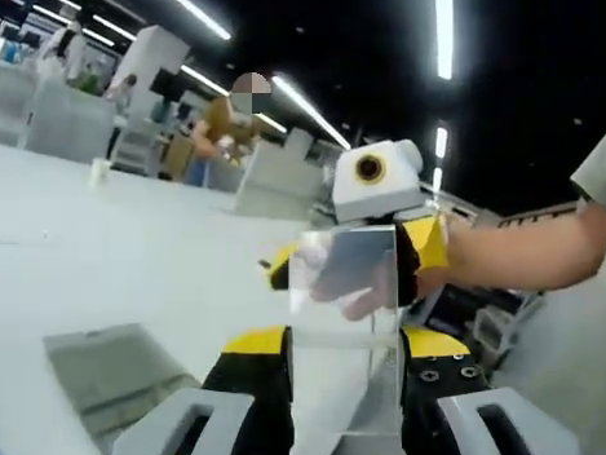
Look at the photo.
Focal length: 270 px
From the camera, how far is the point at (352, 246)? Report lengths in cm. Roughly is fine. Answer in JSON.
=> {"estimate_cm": 12}
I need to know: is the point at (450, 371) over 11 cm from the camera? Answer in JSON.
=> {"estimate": false}
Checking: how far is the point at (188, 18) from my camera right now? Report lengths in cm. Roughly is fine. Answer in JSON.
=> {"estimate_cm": 353}
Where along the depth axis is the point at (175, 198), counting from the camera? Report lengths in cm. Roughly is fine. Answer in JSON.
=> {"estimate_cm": 107}
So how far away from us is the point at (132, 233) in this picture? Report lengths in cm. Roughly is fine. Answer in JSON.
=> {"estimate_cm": 61}
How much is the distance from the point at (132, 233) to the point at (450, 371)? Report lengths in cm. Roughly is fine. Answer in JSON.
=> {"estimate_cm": 73}
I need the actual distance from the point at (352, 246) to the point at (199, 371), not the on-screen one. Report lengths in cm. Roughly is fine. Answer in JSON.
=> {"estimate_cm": 35}
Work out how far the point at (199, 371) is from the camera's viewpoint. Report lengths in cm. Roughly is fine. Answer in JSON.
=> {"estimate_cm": 34}
